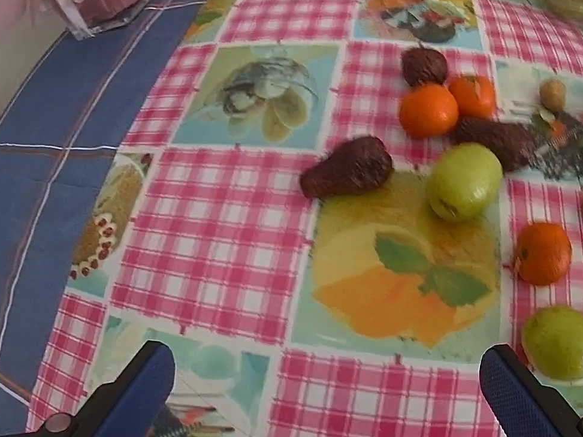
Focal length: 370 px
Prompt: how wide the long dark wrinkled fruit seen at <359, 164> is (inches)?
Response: Approximately 1 in.

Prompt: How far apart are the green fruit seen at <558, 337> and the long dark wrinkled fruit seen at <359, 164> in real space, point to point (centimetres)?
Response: Around 14 cm.

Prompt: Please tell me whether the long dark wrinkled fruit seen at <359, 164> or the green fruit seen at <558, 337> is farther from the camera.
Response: The long dark wrinkled fruit is deeper.

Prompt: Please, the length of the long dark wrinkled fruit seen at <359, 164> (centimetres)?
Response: Somewhere around 6 cm.

